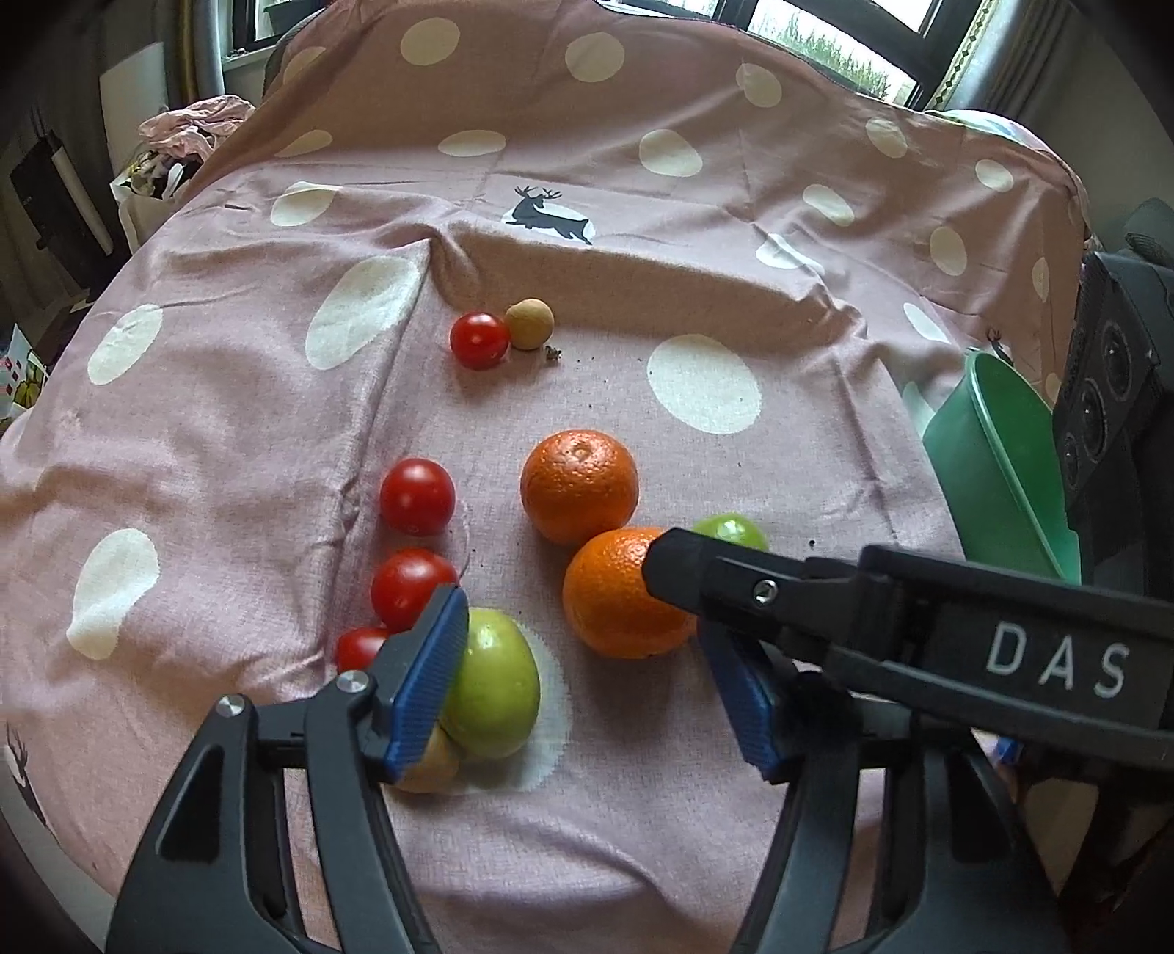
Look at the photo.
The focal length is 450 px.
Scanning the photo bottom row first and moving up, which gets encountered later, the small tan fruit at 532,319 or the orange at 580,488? The small tan fruit.
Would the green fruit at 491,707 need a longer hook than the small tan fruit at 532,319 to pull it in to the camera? No.
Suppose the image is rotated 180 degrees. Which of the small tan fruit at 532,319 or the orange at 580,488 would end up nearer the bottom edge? The small tan fruit.
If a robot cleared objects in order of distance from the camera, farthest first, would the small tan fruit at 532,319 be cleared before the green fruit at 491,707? Yes.
